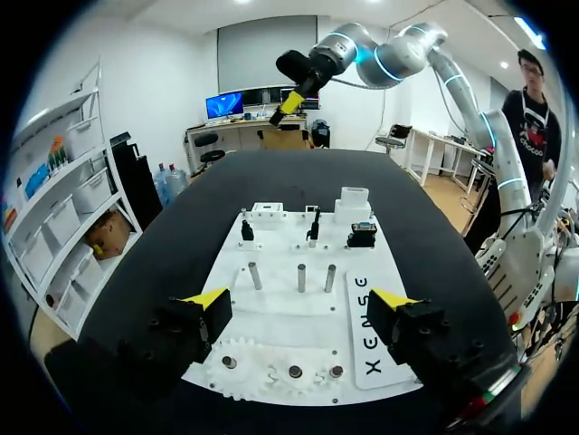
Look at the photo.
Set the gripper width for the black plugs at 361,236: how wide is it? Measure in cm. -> 3.6
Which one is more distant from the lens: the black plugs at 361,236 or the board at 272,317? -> black plugs
